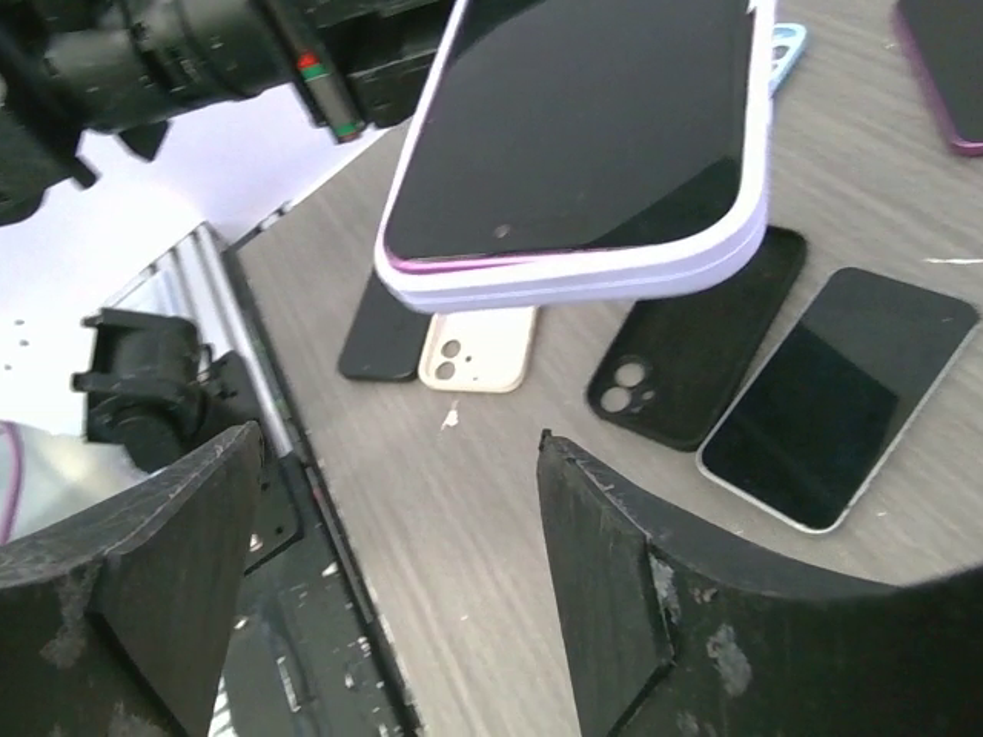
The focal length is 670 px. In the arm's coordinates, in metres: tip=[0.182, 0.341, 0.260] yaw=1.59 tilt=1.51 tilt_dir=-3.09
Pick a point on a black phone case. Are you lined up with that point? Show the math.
Black phone case: at (389, 329)
Where the gripper would land if it went straight down: (629, 659)
Offset right in the image ≈ -0.131 m
Offset up in the image ≈ 0.246 m
Image right, in the arm's axes = (cos(yaw), sin(yaw)) = (cos(1.59), sin(1.59)) = (-0.019, 1.000)
Image up, in the arm's axes = (-sin(yaw), cos(yaw)) = (-1.000, -0.019)
Move = offset right × image right + offset up × image up = -0.131 × (-0.019, 1.000) + 0.246 × (-1.000, -0.019) = (-0.244, -0.136) m
New position = tip + move = (0.182, 0.341) + (-0.244, -0.136) = (-0.062, 0.205) m
Length of the move = √((-0.244)² + (-0.136)²) = 0.279 m
Lined up (within 0.02 m)? 0.279 ≥ 0.02, so no
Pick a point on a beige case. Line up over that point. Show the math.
Beige case: at (479, 341)
Where the gripper would land if it went straight down: (629, 659)
Offset right in the image ≈ -0.062 m
Offset up in the image ≈ 0.213 m
Image right, in the arm's axes = (cos(yaw), sin(yaw)) = (cos(1.59), sin(1.59)) = (-0.019, 1.000)
Image up, in the arm's axes = (-sin(yaw), cos(yaw)) = (-1.000, -0.019)
Move = offset right × image right + offset up × image up = -0.062 × (-0.019, 1.000) + 0.213 × (-1.000, -0.019) = (-0.212, -0.066) m
New position = tip + move = (0.182, 0.341) + (-0.212, -0.066) = (-0.030, 0.275) m
Length of the move = √((-0.212)² + (-0.066)²) = 0.222 m
Already lined up (within 0.02 m)? 0.222 ≥ 0.02, so no
